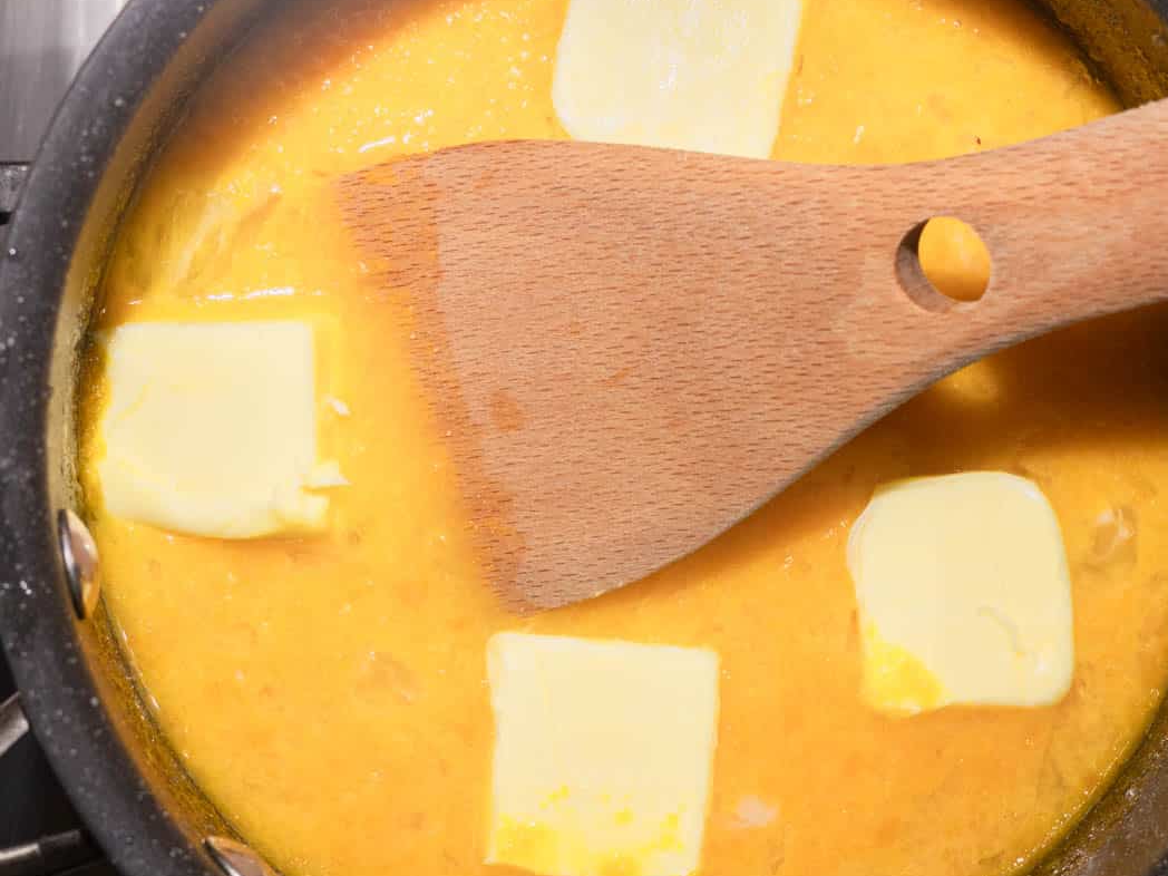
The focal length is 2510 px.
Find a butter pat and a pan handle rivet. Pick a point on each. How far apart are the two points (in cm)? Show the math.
Butter pat: at (600, 756), depth ≈ 36.5 cm
Pan handle rivet: at (79, 562), depth ≈ 34.9 cm
Gap in the image plane ≈ 7.8 cm
Depth gap = 36.5 - 34.9 = 1.6 cm
Total distance = √(gap in the image plane² + depth gap²) = √(7.8² + 1.6²) = 8.0 cm
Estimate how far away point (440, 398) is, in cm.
36.6
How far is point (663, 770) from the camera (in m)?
0.366
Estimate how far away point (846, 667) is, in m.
0.370
